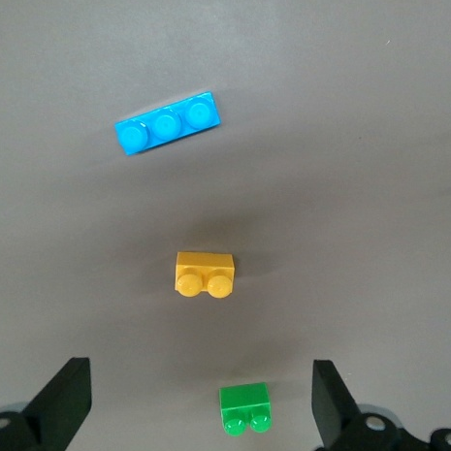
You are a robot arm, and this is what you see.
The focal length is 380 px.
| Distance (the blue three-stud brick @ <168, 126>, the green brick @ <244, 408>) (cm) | 35 |
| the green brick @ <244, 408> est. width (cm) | 6 |
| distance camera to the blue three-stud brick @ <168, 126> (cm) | 33 |
